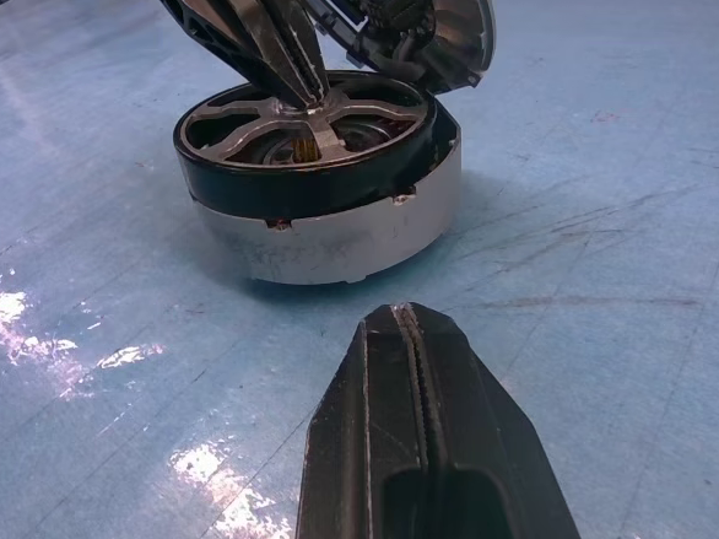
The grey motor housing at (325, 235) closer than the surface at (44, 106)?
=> Yes
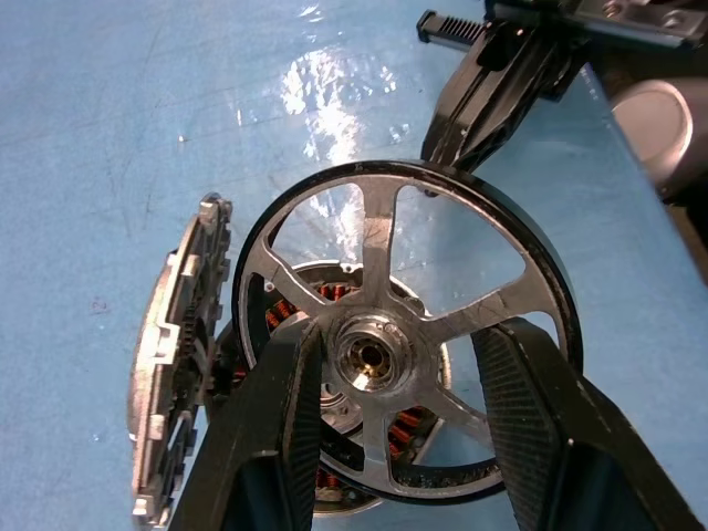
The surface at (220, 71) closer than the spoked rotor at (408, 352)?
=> No
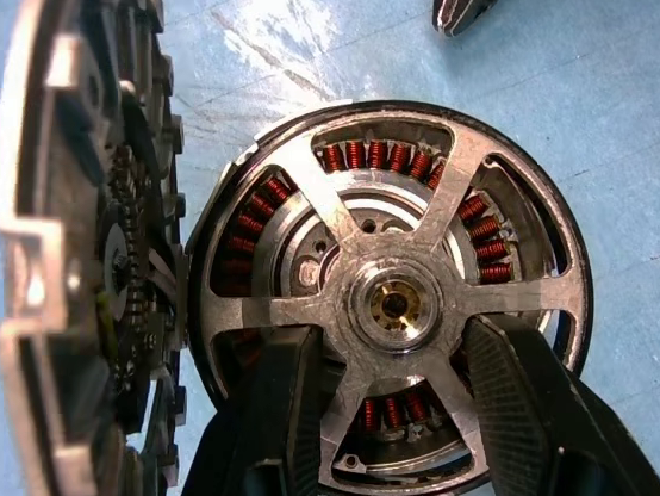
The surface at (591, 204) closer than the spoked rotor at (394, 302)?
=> No
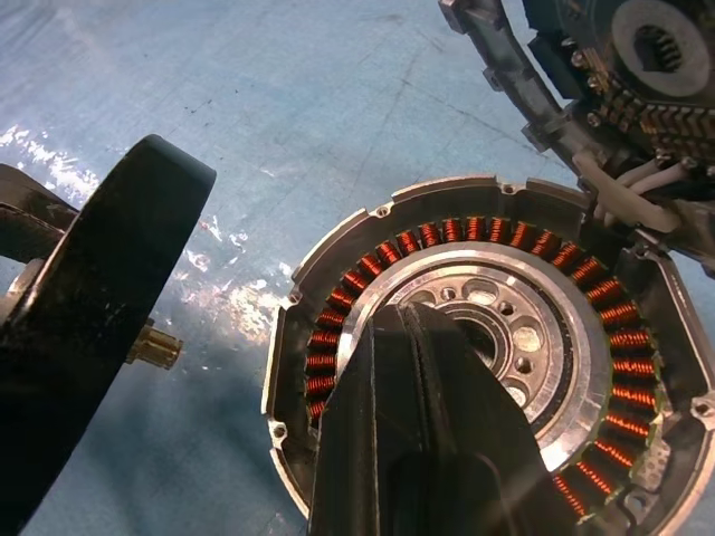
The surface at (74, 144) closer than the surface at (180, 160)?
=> No
